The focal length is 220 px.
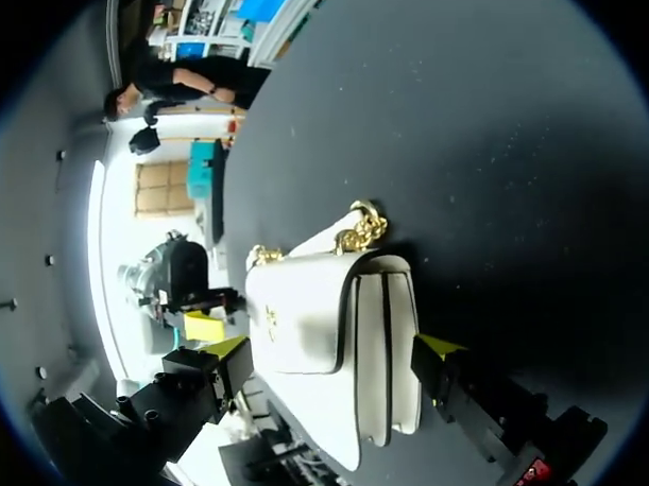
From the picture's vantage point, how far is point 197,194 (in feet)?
4.61

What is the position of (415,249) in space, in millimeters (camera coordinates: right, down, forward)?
(49, 3, 115)

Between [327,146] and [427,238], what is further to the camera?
[327,146]

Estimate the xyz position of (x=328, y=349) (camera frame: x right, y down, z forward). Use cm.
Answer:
(0.2, 4.5, 8.9)

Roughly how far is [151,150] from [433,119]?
3.20 m

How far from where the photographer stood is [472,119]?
78 mm

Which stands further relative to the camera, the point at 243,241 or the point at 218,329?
the point at 243,241

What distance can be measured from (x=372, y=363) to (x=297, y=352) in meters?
0.04

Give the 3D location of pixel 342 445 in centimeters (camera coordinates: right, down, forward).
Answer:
(0.8, 10.5, 8.2)

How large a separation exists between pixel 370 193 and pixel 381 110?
0.06 metres

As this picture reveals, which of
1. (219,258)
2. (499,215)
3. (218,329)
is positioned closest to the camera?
(499,215)

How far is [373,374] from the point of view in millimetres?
88

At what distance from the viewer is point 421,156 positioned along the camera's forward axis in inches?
4.23

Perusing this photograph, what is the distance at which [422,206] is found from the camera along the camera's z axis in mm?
110

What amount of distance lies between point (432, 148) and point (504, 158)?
0.04m

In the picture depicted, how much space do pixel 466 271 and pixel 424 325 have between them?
4.0 centimetres

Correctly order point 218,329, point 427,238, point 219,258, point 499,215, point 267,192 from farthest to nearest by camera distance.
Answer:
point 219,258
point 267,192
point 218,329
point 427,238
point 499,215

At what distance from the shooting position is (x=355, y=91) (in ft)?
0.48

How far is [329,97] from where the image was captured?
0.17 metres

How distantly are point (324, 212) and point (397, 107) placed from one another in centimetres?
10.5

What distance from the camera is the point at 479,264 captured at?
0.08m

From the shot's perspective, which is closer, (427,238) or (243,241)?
(427,238)

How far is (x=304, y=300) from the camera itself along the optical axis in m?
0.11
